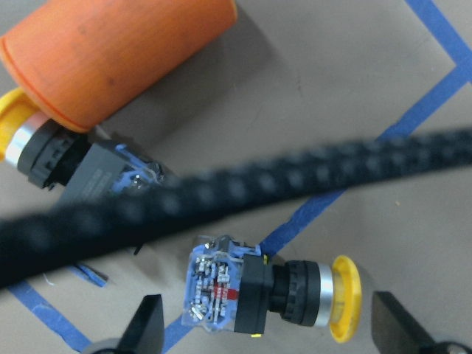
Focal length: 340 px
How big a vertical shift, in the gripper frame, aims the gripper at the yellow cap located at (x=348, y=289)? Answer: Up: 1.0 cm
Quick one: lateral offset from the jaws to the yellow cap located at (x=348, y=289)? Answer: Right: 3.6 cm
